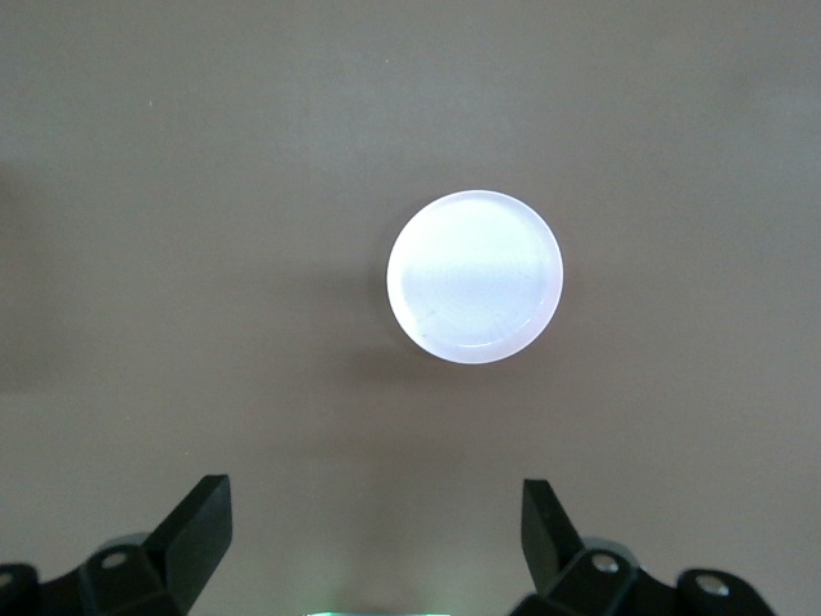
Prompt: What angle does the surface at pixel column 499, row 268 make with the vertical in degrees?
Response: 89°

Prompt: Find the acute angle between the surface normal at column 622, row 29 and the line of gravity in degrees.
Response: 0°

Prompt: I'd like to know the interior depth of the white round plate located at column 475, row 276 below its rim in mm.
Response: 11 mm

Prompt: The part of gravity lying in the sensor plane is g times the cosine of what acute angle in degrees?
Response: 77°

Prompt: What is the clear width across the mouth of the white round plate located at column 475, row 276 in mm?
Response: 171 mm

